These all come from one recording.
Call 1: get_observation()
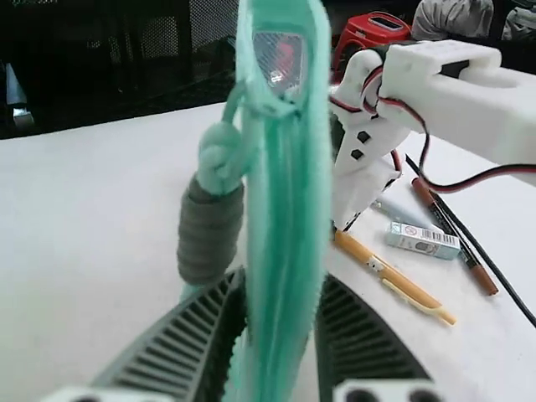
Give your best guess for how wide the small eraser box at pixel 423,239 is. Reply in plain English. Width-wise, the small eraser box at pixel 423,239 comes in at 2.3 centimeters.
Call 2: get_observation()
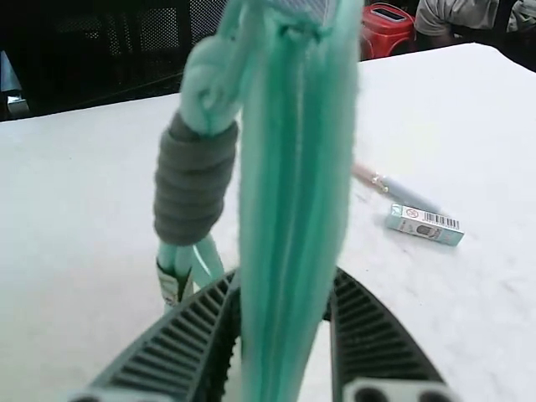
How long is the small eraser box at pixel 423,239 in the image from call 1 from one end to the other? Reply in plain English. Physically, the small eraser box at pixel 423,239 in the image from call 1 is about 6.2 centimeters in length.
